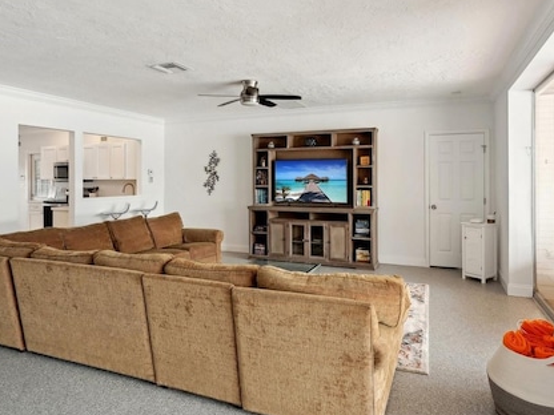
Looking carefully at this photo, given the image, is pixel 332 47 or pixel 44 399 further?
pixel 332 47

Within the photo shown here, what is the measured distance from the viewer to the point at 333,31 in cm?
301

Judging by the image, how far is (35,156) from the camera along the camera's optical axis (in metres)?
8.33

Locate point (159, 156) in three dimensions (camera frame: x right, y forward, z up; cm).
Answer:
(-220, 740, 97)

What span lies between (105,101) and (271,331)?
4.80m

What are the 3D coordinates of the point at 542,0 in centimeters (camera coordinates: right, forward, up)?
(172, 248, 134)

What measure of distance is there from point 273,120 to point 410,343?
4.37m

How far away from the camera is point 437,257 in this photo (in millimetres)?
5801

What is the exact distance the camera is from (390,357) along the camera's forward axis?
7.62 feet

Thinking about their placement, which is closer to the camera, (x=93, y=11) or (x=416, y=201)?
(x=93, y=11)

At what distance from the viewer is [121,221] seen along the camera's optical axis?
5.03 metres

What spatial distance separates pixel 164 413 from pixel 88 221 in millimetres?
4543

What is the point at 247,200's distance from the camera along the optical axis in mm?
6919

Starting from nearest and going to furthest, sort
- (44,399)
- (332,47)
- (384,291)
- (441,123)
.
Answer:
1. (384,291)
2. (44,399)
3. (332,47)
4. (441,123)

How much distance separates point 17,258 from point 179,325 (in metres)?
1.47

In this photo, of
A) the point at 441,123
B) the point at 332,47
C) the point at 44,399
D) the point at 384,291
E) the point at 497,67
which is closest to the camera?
the point at 384,291

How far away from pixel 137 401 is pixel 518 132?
172 inches

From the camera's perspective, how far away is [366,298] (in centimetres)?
211

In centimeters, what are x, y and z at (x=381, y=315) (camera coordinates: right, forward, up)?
(57, 221, -59)

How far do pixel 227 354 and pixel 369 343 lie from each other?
0.83 metres

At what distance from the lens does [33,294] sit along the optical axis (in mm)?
2903

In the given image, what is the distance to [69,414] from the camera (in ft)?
7.67
